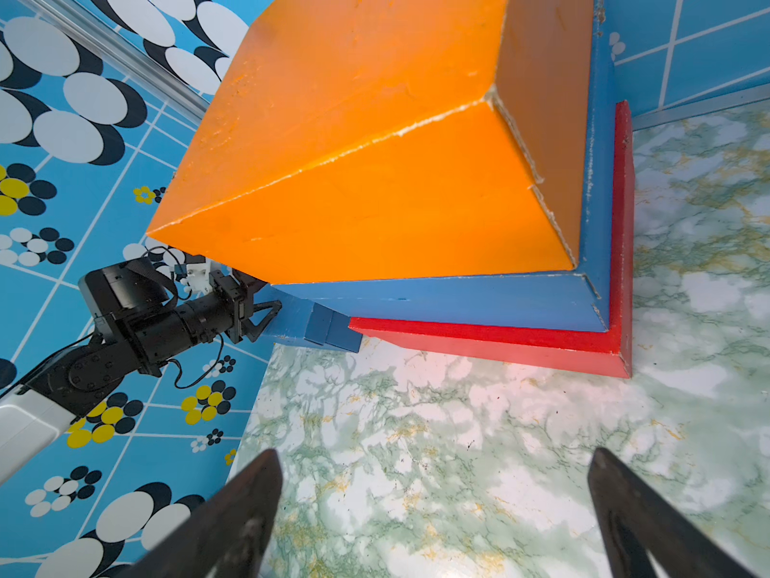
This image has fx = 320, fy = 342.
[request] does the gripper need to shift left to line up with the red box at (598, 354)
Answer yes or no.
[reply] No
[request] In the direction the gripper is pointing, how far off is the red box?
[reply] Roughly 0.151 m
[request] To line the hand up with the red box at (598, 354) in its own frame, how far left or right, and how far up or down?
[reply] Right: 0.139 m and down: 0.079 m
